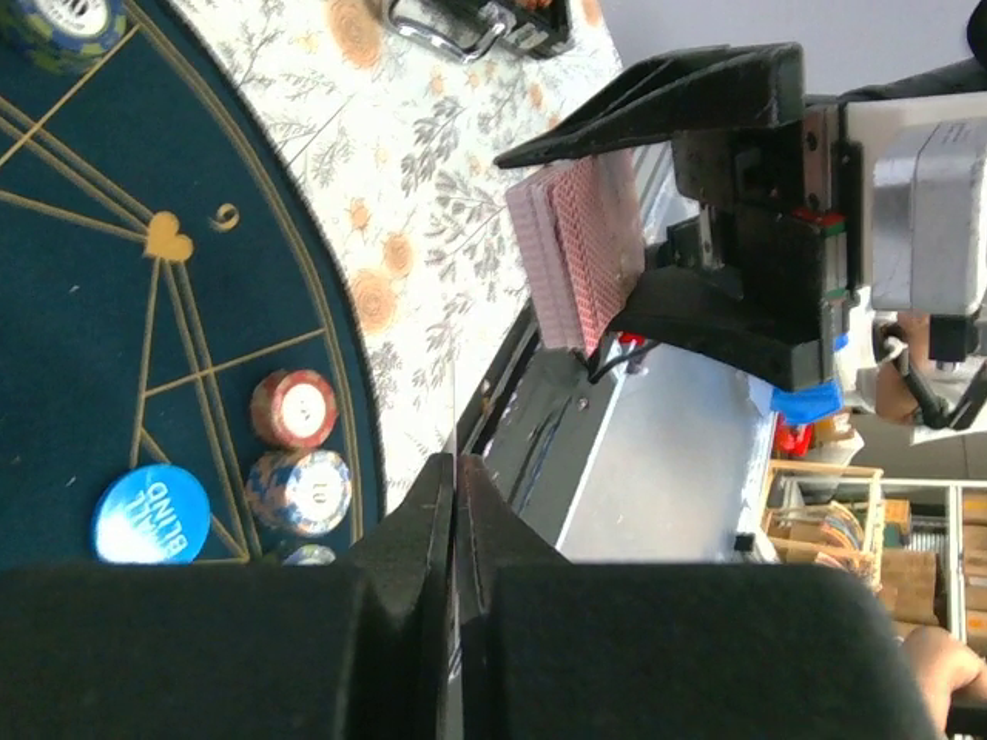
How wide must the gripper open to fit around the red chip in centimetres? That'd be about 4.4 centimetres.
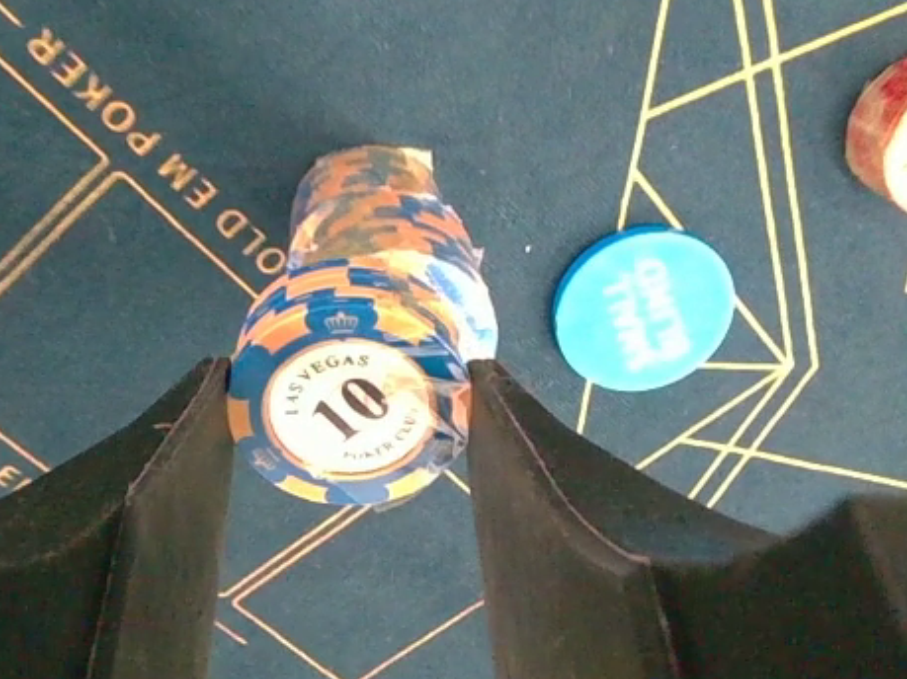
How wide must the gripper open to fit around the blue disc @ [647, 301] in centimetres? That'd be about 5.0 centimetres.
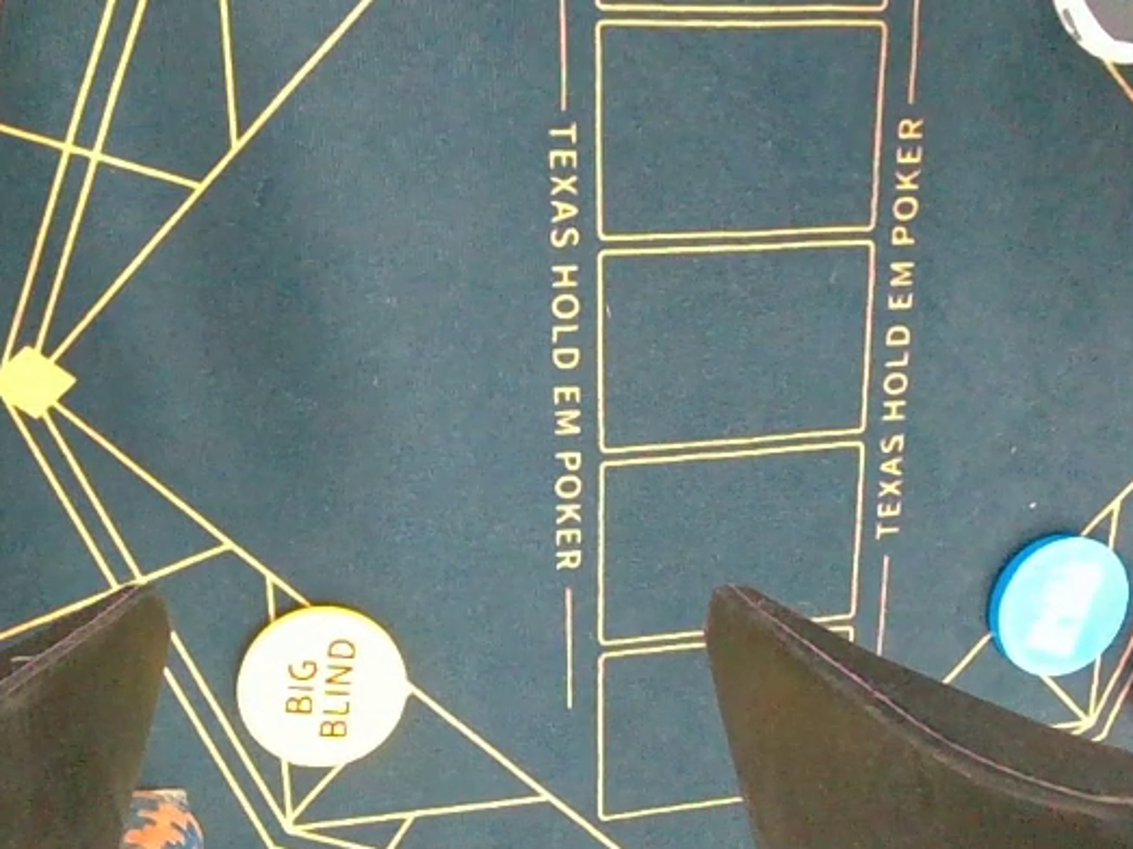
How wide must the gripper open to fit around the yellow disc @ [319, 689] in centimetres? That'd be about 5.1 centimetres.
